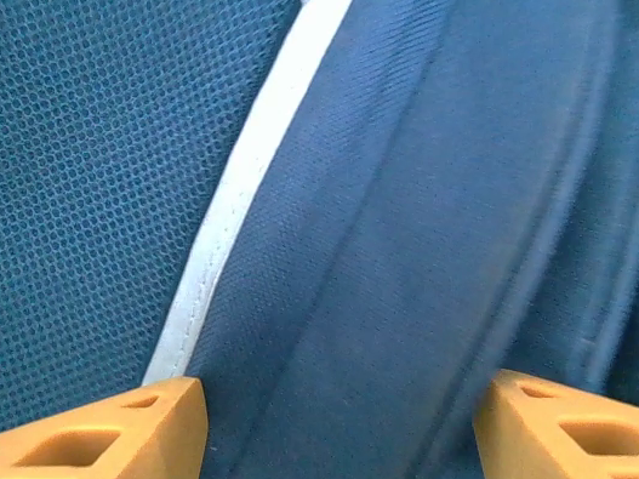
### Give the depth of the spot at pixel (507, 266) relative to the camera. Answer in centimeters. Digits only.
8.9

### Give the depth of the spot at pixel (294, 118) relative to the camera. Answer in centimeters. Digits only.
9.5

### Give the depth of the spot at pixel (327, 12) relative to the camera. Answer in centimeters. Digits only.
9.4

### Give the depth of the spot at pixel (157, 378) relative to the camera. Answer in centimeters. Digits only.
9.9

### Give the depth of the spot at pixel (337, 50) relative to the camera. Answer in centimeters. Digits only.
9.4

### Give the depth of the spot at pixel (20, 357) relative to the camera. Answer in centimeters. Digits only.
9.9

